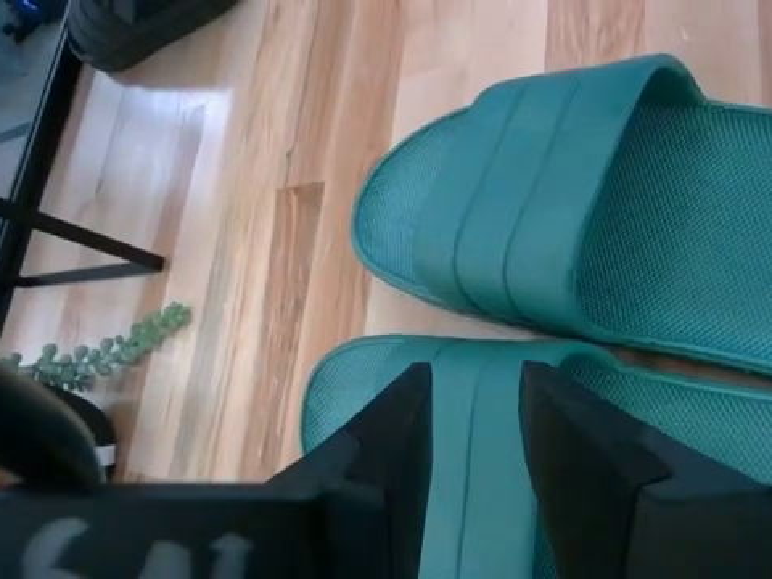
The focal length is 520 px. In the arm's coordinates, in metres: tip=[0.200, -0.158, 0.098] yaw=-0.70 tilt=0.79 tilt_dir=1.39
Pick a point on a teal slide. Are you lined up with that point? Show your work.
Teal slide: at (615, 209)
Where the gripper would land if lowered straight down: (587, 422)
Error right in the image ≈ 0.023 m
Error up in the image ≈ 0.072 m
Image right, in the arm's axes = (cos(yaw), sin(yaw)) = (cos(-0.70), sin(-0.70)) = (0.765, -0.644)
Image up, in the arm's axes = (-sin(yaw), cos(yaw)) = (0.644, 0.765)
Move = error right × image right + error up × image up = 0.023 × (0.765, -0.644) + 0.072 × (0.644, 0.765) = (0.064, 0.040) m
New position = tip + move = (0.200, -0.158) + (0.064, 0.040) = (0.264, -0.118) m
Length of the move = √(0.064² + 0.040²) = 0.075 m
Lined up (within 0.02 m)? 0.075 ≥ 0.02, so no
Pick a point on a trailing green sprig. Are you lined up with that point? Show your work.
Trailing green sprig: at (68, 370)
Where the gripper would land if lowered straight down: (587, 422)
Error right in the image ≈ -0.324 m
Error up in the image ≈ 0.043 m
Image right, in the arm's axes = (cos(yaw), sin(yaw)) = (cos(-0.70), sin(-0.70)) = (0.765, -0.644)
Image up, in the arm's axes = (-sin(yaw), cos(yaw)) = (0.644, 0.765)
Move = error right × image right + error up × image up = -0.324 × (0.765, -0.644) + 0.043 × (0.644, 0.765) = (-0.220, 0.242) m
New position = tip + move = (0.200, -0.158) + (-0.220, 0.242) = (-0.020, 0.084) m
Length of the move = √((-0.220)² + 0.242²) = 0.327 m
Lined up (within 0.02 m)? 0.327 ≥ 0.02, so no
